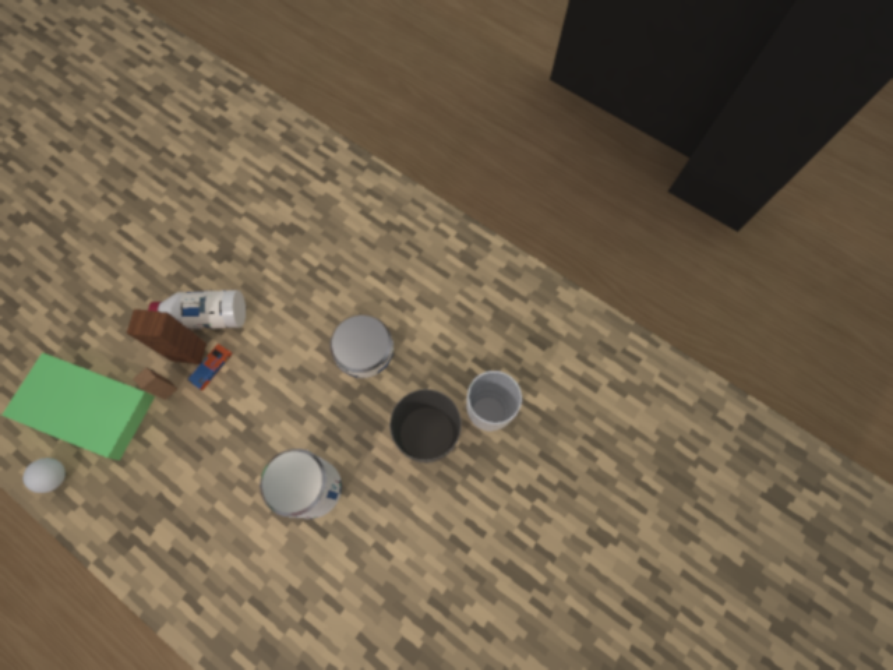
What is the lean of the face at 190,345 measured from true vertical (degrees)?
0°.
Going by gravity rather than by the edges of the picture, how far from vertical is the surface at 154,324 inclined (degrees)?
90°.
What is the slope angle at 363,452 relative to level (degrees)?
0°.
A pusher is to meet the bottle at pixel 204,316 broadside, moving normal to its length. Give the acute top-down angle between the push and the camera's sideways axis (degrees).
85°.
